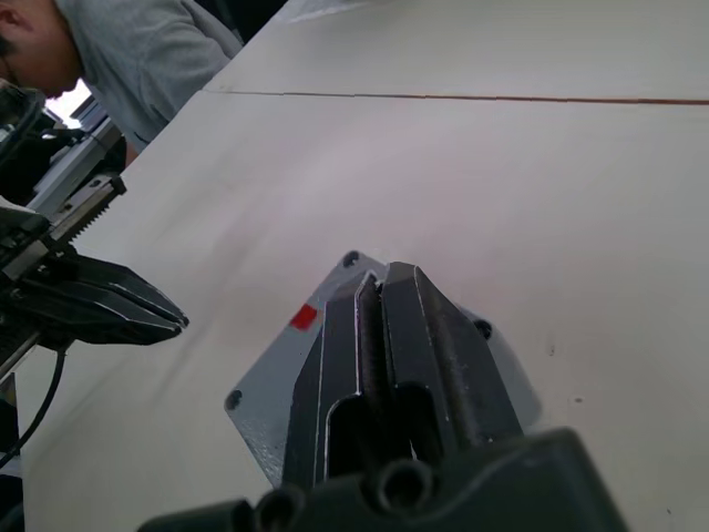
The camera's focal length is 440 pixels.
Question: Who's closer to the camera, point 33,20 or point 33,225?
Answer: point 33,225

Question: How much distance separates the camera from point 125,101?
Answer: 89.3 cm

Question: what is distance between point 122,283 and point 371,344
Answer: 16.3 cm

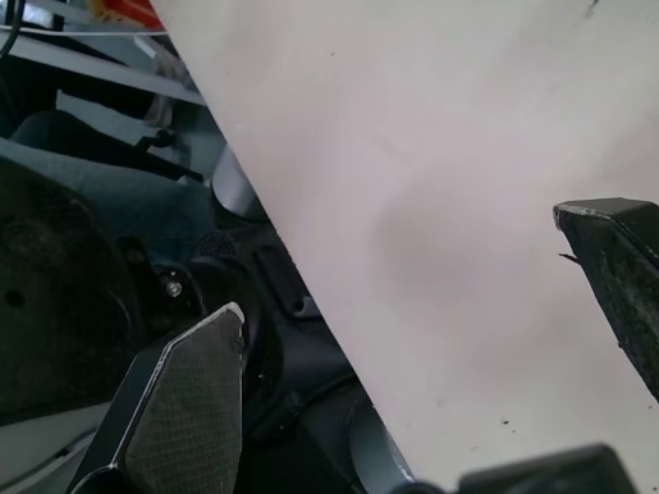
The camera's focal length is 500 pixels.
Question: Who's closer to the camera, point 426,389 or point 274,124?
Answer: point 426,389

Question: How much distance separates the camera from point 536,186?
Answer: 13.0 cm

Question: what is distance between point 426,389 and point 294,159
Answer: 9.5 cm

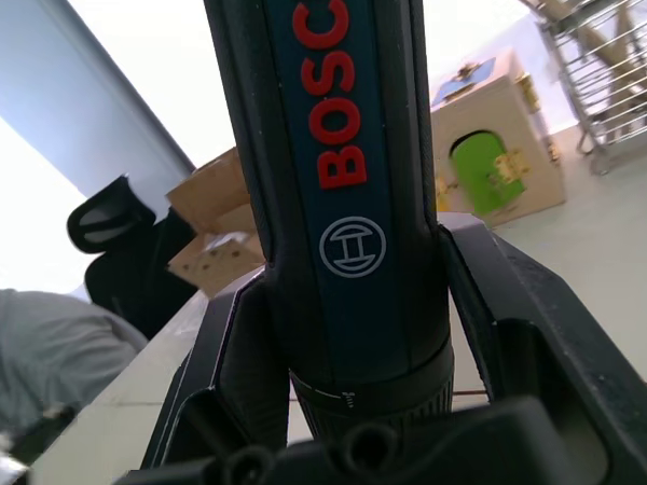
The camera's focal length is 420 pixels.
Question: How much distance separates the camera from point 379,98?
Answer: 6.3 cm

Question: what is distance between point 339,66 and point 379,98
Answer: 0.8 cm

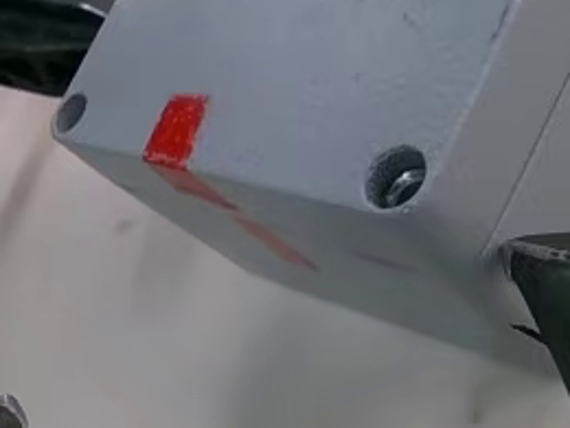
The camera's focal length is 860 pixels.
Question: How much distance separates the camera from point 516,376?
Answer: 14.1 cm

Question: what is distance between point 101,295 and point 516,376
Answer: 9.2 cm

